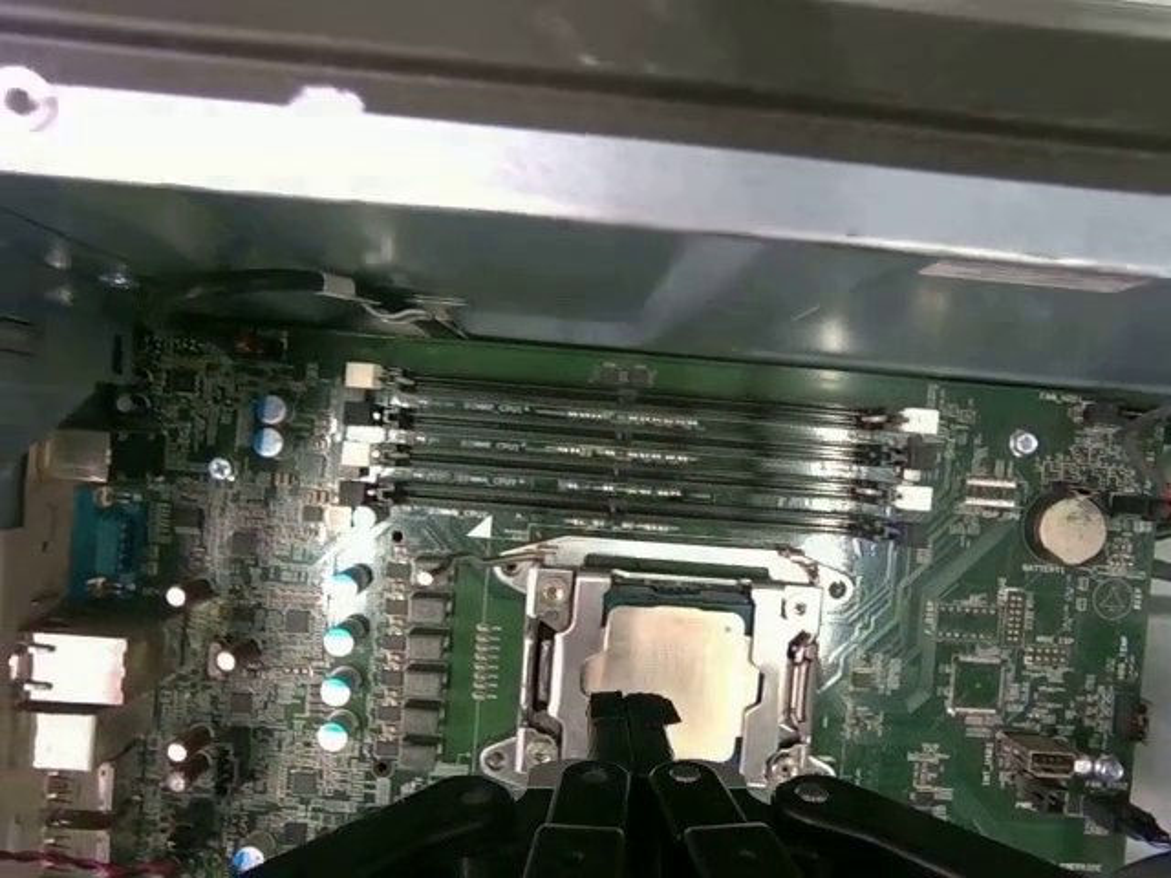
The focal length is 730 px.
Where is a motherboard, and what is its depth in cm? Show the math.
Position in the image: (368, 558)
Edges: (68, 593), (1143, 650)
Size in pixels = sqrt((1143 - 68)**2 + (650 - 593)**2) = 1077 px
True size ~ 30.5 cm
Distance from the camera = focal length * true size / size in pixels = 730 * 30.5 / 1077 = 20.7 cm
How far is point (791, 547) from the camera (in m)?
0.208
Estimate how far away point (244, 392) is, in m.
0.202
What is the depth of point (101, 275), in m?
0.144
